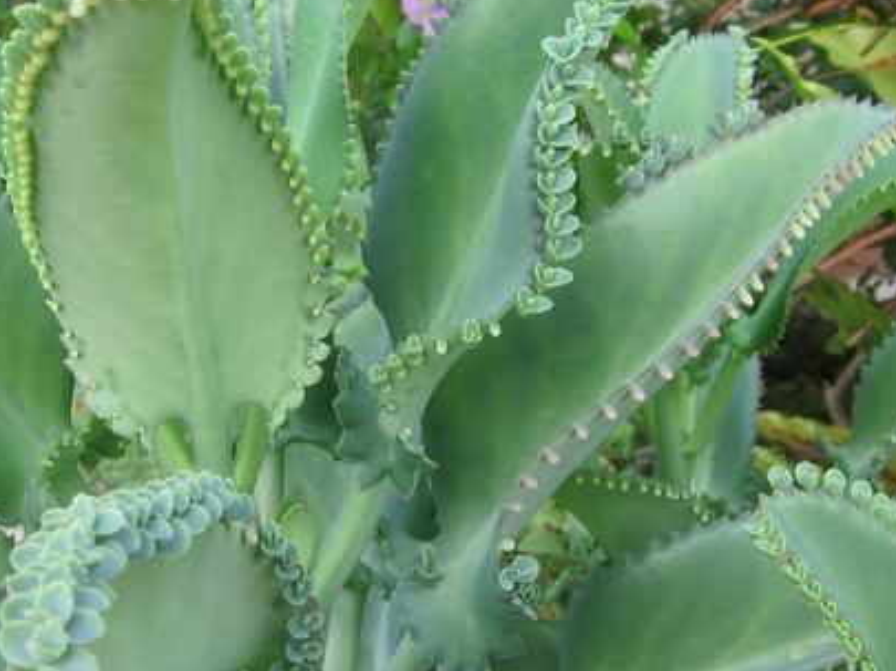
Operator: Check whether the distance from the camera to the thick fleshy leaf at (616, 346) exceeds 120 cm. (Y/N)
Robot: N
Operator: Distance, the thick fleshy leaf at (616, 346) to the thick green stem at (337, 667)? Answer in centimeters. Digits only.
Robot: 12.8
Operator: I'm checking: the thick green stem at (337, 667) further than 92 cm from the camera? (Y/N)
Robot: N
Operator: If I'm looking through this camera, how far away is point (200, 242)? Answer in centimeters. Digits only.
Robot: 50.0
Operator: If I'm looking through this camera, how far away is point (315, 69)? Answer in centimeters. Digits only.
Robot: 57.1
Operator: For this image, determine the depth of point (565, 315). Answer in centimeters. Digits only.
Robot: 56.2
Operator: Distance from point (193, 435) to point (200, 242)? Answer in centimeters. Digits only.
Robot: 5.8
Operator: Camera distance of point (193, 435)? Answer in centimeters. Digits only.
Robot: 53.5
